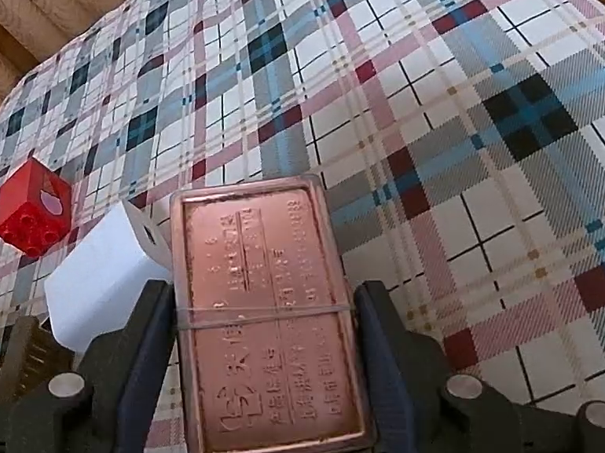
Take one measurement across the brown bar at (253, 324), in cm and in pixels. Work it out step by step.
Physical size ≈ 4.0 cm
Opposite edges: (179, 335), (350, 311)
Apparent size = √((350 − 179)² + (335 − 311)²) = 173 px
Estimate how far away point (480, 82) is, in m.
0.139
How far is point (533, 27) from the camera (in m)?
0.137
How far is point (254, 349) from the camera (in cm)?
10.4
